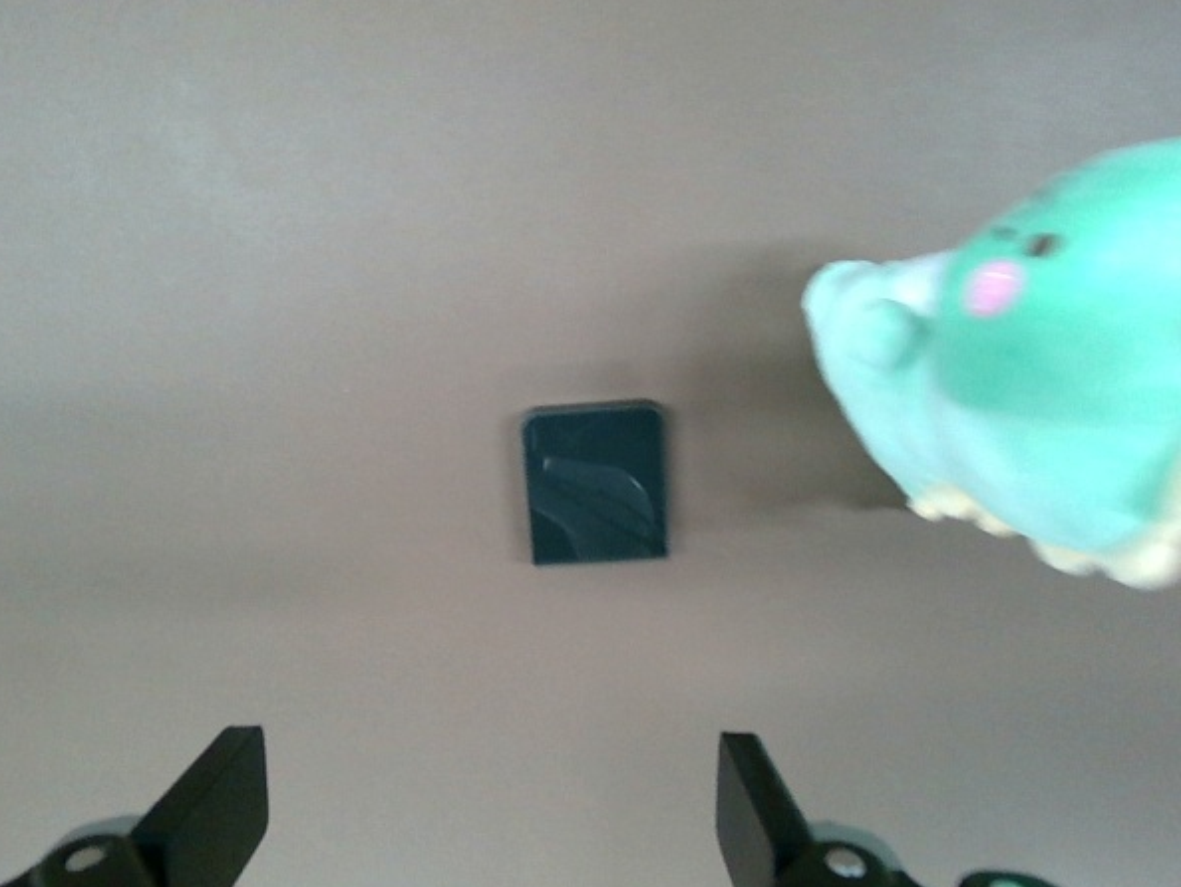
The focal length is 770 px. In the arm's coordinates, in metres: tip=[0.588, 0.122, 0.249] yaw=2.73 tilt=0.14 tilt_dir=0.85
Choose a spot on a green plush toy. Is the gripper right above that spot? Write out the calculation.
Green plush toy: at (1022, 388)
Going straight down, the gripper lands at: (544, 468)
Gap right in the image ≈ 0.149 m
Gap up in the image ≈ 0.064 m
Image right, in the arm's axes = (cos(yaw), sin(yaw)) = (cos(2.73), sin(2.73)) = (-0.916, 0.400)
Image up, in the arm's axes = (-sin(yaw), cos(yaw)) = (-0.400, -0.916)
Move = gap right * image right + gap up * image up = 0.149 * (-0.916, 0.400) + 0.064 * (-0.400, -0.916) = (-0.162, 0.001) m
Goal = tip + move = (0.588, 0.122) + (-0.162, 0.001) = (0.426, 0.123) m
Distance to move = sqrt((-0.162)^2 + 0.001^2) = 0.162 m
Lined up (within 0.02 m)? 0.162 >= 0.02, so no
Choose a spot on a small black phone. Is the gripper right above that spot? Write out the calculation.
Small black phone: at (595, 482)
Going straight down, the gripper lands at: (544, 468)
Gap right in the image ≈ 0.026 m
Gap up in the image ≈ -0.008 m
Image right, in the arm's axes = (cos(yaw), sin(yaw)) = (cos(2.73), sin(2.73)) = (-0.916, 0.400)
Image up, in the arm's axes = (-sin(yaw), cos(yaw)) = (-0.400, -0.916)
Move = gap right * image right + gap up * image up = 0.026 * (-0.916, 0.400) + (-0.008) * (-0.400, -0.916) = (-0.021, 0.018) m
Goal = tip + move = (0.588, 0.122) + (-0.021, 0.018) = (0.567, 0.140) m
Distance to move = sqrt((-0.021)^2 + 0.018^2) = 0.028 m
Lined up (within 0.02 m)? 0.028 >= 0.02, so no
